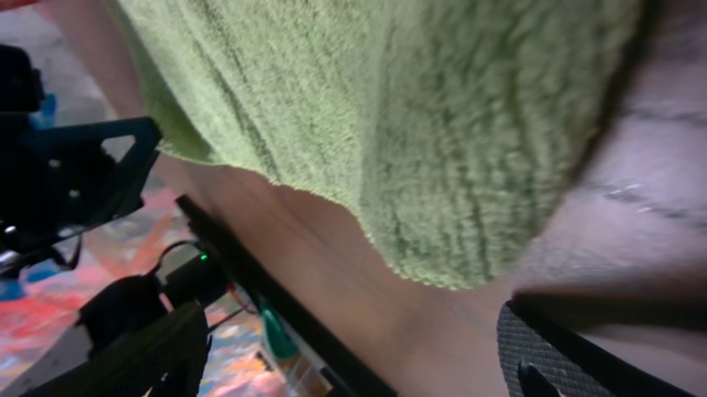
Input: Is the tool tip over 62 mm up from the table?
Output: nope
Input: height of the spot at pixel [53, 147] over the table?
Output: It's 78 mm up.
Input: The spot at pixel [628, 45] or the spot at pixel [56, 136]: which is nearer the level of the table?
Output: It's the spot at pixel [628, 45].
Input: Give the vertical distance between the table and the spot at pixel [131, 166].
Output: Its height is 49 mm.
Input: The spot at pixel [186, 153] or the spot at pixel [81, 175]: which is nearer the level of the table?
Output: It's the spot at pixel [186, 153].
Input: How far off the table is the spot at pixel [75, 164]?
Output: It's 74 mm up.
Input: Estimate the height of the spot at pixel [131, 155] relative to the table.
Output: Its height is 46 mm.
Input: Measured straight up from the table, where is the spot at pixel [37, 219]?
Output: It's 108 mm up.
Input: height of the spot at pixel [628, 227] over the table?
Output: Its height is 0 mm.
